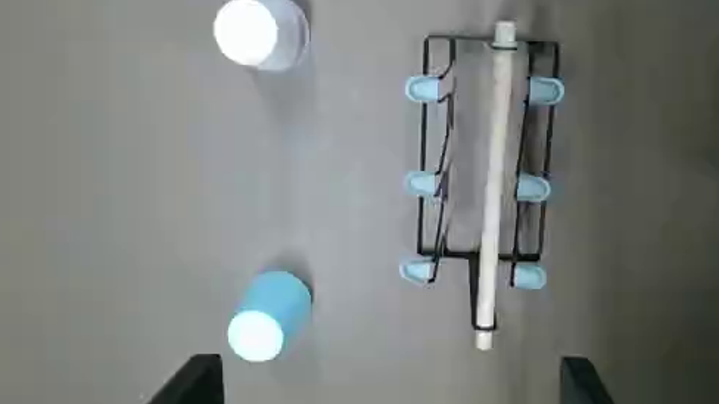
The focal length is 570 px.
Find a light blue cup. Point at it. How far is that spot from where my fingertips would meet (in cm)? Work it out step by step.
Where the fingertips would meet: pixel (395, 364), depth ~ 15.6 cm
Light blue cup: pixel (273, 311), depth ~ 56.4 cm
Ahead = object depth - fingertip depth = 56.4 - 15.6 = 40.8 cm
Right of the fingertips ~ -14.2 cm
Down from the fingertips ~ 8.0 cm
Straight-line distance = sqrt(ahead**2 + right**2 + down**2) = sqrt(40.8**2 + (-14.2)**2 + 8.0**2) = 43.9 cm
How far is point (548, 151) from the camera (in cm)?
58.7
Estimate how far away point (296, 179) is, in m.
0.61
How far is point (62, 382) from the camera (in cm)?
67.7
